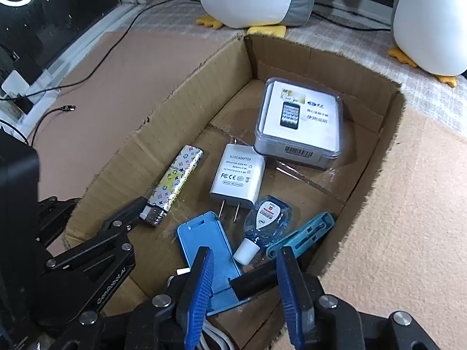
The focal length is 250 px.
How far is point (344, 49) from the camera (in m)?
0.275
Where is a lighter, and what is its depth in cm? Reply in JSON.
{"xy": [173, 188], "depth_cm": 21.3}
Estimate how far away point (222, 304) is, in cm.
17.0
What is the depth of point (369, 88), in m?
0.182
